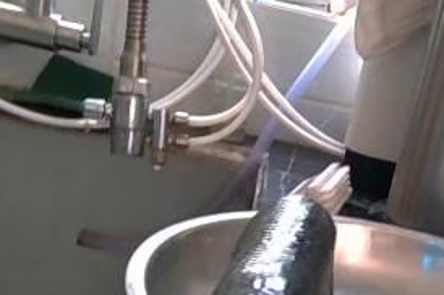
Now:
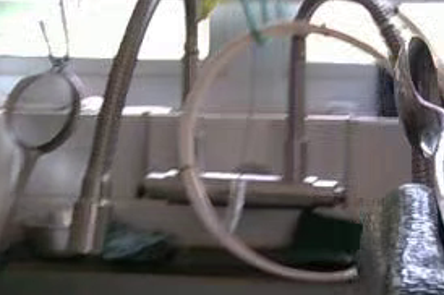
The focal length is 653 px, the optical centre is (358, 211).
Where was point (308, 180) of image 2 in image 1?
[53, 18]
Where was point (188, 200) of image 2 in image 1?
out of view
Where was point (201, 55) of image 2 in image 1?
out of view
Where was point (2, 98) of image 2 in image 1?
out of view
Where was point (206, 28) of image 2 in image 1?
out of view
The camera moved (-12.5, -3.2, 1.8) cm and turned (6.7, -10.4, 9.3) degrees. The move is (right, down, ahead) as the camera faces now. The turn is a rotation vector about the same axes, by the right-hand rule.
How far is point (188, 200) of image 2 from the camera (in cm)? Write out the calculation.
Match in image 1: out of view, so can't triangulate
Estimated depth ≈ 56.9 cm
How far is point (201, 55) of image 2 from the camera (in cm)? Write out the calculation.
Match in image 1: out of view, so can't triangulate
Estimated depth ≈ 57.9 cm
